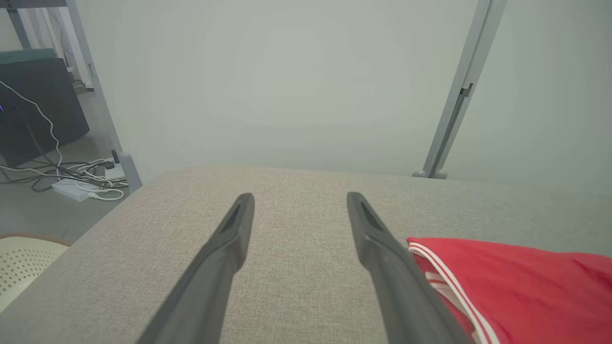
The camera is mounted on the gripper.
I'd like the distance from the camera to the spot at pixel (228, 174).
420 mm.
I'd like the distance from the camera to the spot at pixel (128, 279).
225 mm.
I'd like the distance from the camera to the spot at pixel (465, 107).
642 mm.
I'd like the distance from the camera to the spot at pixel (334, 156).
720 mm.
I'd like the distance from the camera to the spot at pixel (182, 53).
590 mm.
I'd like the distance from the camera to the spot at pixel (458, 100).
637 mm.
